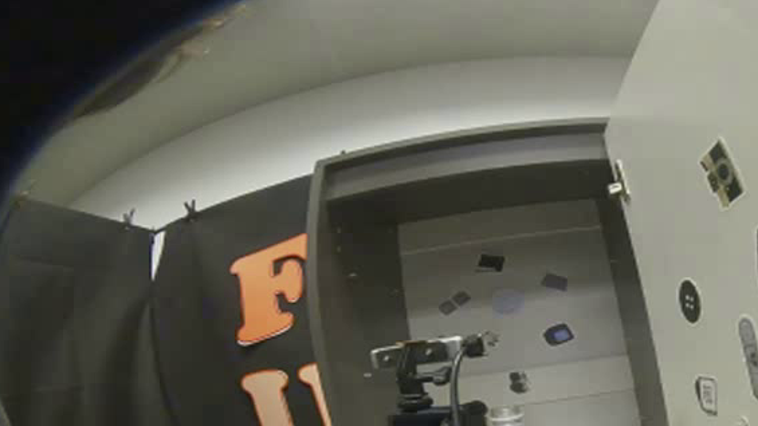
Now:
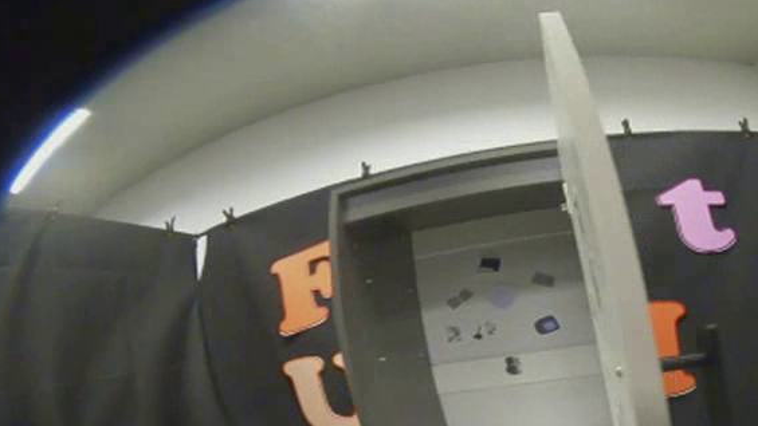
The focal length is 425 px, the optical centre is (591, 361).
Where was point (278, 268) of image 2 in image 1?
[238, 268]
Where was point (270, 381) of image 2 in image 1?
[226, 397]
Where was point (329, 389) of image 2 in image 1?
[294, 407]
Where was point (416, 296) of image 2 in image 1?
[402, 299]
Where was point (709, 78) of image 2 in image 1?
hidden
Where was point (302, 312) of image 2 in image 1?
[264, 319]
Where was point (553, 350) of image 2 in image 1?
[566, 364]
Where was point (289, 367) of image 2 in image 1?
[248, 382]
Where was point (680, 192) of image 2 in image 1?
hidden
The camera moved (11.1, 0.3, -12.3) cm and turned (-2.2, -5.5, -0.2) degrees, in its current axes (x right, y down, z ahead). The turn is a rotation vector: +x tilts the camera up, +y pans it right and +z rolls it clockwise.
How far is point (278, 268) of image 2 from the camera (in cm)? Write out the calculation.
In image 1: (238, 268)
Lens distortion: too large to triangulate
Depth by eye ≈ 106.6 cm
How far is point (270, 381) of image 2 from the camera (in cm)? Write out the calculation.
In image 1: (226, 397)
Lens distortion: too large to triangulate
Depth by eye ≈ 107.3 cm
